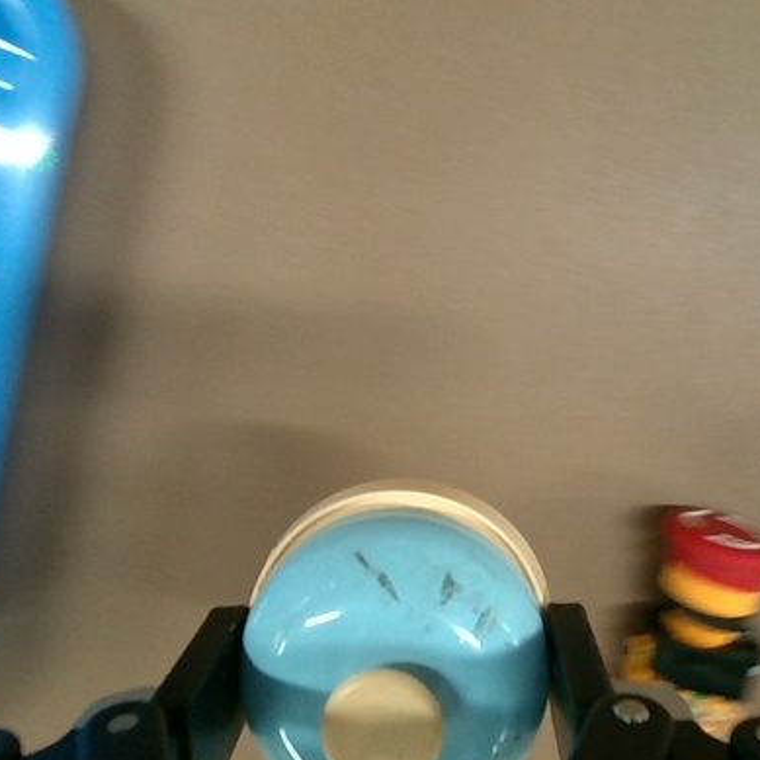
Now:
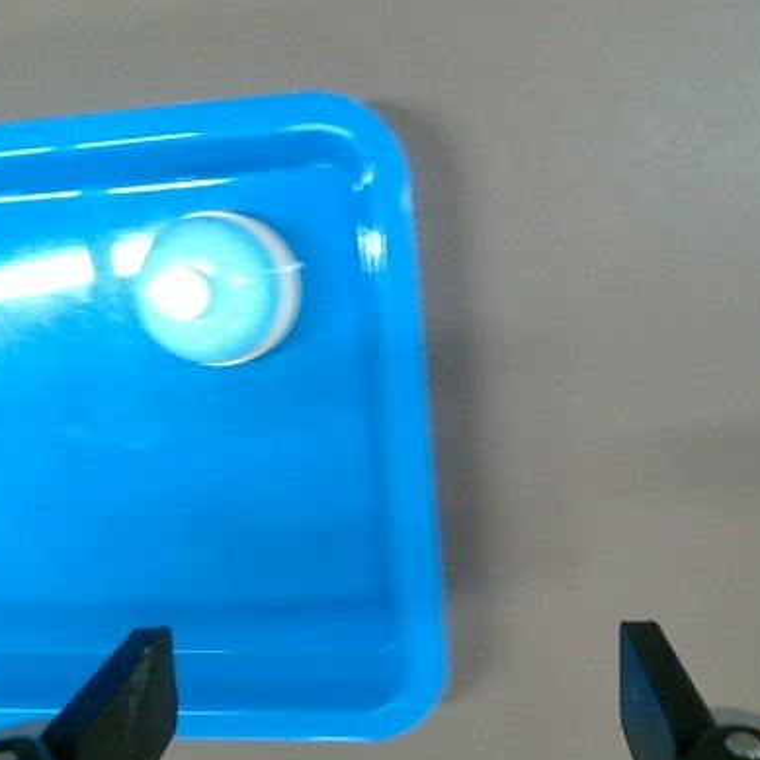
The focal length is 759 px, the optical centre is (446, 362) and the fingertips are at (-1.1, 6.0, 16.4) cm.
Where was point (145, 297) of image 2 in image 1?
out of view
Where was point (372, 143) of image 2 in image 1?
[45, 25]
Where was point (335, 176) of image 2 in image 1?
out of view
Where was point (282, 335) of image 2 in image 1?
out of view
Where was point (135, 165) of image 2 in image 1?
out of view
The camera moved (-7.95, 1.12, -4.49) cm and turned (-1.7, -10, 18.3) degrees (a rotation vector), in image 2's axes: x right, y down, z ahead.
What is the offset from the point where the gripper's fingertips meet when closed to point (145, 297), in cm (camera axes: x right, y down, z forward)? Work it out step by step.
Same point in image 1: out of view, so can't triangulate
Depth ≈ 28.6 cm
Right of the camera = (x - centre x) · depth / focal length = (145 - 446) · 28.6 / 759 = -11.3 cm
Down from the camera = (y - centre y) · depth / focal length = (297 - 362) · 28.6 / 759 = -2.4 cm
From the fingertips = (right, down, depth) - fingertips = (-11.3, -2.4, 28.6) - (-1.1, 6.0, 16.4) = (-10.2, -8.4, 12.2) cm
If I closed now, would that point be between the fingertips? no
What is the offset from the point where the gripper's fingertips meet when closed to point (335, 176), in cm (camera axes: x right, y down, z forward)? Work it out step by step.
Same point in image 1: out of view, so can't triangulate
Depth ≈ 30.9 cm
Right of the camera = (x - centre x) · depth / focal length = (335 - 446) · 30.9 / 759 = -4.5 cm
Down from the camera = (y - centre y) · depth / focal length = (176 - 362) · 30.9 / 759 = -7.6 cm
From the fingertips = (right, down, depth) - fingertips = (-4.5, -7.6, 30.9) - (-1.1, 6.0, 16.4) = (-3.4, -13.6, 14.5) cm
If I closed now, would that point be between the fingertips? no
